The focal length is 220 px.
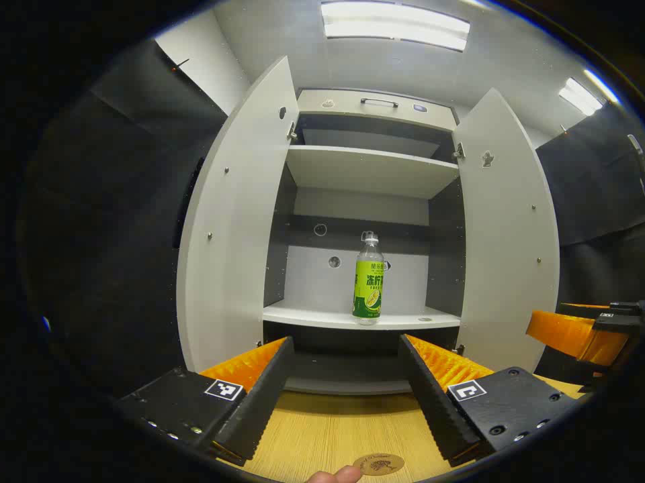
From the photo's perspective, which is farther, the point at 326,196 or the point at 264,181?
the point at 326,196

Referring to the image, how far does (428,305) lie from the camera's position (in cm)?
61.1

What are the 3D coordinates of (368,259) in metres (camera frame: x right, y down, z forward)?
(0.091, 0.042, 0.416)

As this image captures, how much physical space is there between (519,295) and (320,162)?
1.835 feet

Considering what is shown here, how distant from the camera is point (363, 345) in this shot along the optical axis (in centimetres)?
61.4

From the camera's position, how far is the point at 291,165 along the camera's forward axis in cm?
56.5

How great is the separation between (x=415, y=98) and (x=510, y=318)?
29.13 inches

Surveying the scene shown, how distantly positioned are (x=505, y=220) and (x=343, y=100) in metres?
0.57

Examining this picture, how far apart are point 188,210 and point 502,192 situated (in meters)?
0.48

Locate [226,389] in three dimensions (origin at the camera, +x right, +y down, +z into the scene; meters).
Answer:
(-0.047, 0.074, 0.067)

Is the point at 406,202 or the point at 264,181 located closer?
the point at 264,181

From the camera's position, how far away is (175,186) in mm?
718

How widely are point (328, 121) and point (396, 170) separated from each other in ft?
0.87

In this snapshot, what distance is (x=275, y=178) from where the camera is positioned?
426mm

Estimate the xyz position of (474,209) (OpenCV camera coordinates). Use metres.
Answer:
(0.335, -0.084, 0.389)

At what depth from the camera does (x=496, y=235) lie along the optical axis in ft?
1.00

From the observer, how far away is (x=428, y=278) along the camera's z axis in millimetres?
628

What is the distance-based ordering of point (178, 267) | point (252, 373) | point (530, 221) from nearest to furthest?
point (252, 373), point (178, 267), point (530, 221)

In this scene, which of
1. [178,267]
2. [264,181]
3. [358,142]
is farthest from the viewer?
[358,142]

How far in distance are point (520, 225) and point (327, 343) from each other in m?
0.64

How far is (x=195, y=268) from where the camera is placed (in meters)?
0.19

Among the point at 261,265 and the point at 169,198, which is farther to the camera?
the point at 169,198

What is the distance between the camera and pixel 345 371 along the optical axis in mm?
480
